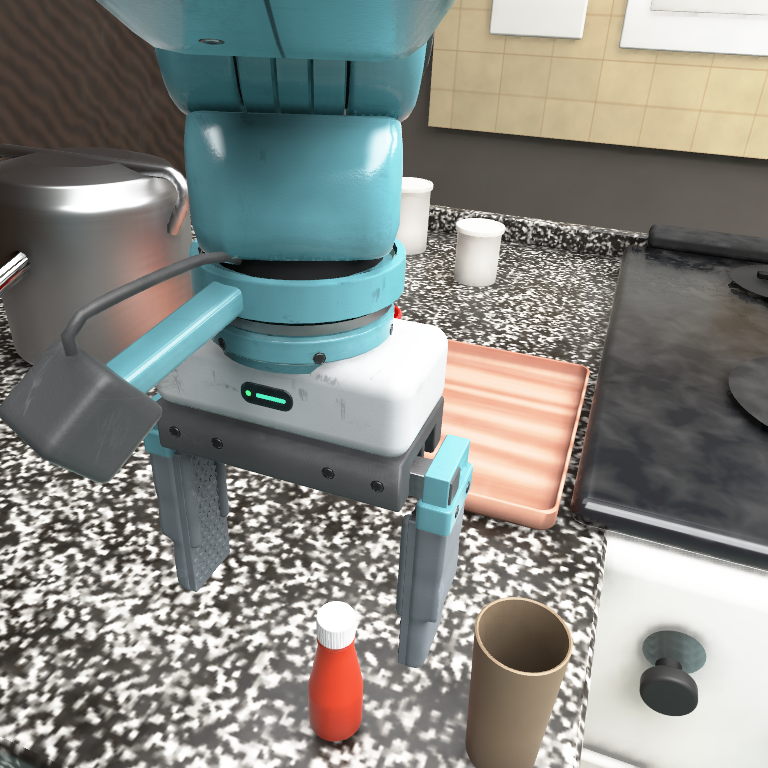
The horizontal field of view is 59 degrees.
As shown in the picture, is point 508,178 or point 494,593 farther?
point 508,178

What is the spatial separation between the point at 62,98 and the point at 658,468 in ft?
4.773

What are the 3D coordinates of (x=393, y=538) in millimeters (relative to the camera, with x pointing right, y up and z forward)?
(9, -141, 616)

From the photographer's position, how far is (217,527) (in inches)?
12.07

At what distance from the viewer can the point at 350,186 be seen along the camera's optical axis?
0.183 meters

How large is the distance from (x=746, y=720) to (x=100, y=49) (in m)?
1.737

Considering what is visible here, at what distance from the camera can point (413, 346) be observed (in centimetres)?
22.2

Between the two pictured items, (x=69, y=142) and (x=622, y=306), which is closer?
(x=622, y=306)

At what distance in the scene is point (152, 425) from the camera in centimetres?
16.8

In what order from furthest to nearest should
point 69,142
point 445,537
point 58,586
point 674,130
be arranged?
point 674,130
point 69,142
point 58,586
point 445,537

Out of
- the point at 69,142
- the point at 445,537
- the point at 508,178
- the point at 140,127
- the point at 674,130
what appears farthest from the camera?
the point at 508,178

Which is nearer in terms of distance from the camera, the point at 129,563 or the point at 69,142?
the point at 129,563

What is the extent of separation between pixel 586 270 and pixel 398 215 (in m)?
1.160

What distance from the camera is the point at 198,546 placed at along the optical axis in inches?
11.38

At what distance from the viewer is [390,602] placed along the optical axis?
0.550 meters

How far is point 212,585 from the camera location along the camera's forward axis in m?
0.559

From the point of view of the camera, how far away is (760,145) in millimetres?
2363

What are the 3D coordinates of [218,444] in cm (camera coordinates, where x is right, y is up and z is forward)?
(-5.9, -2.1, 23.9)

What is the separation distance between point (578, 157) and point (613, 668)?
7.619 feet

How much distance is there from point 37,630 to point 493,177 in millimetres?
2585

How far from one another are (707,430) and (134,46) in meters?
1.589

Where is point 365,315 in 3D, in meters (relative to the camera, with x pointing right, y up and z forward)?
(-0.006, 0.021, 0.208)

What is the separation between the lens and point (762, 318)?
1.027 m
